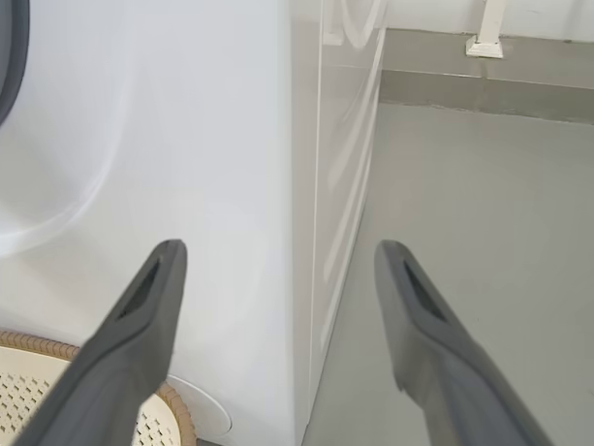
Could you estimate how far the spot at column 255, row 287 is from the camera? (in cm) 28.1 centimeters
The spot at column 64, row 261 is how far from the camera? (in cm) 31.7 centimeters
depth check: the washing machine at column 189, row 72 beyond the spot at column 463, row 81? No
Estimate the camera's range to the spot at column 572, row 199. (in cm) 77.8 centimeters
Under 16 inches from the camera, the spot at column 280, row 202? Yes
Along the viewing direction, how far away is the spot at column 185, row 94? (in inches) 8.2 inches
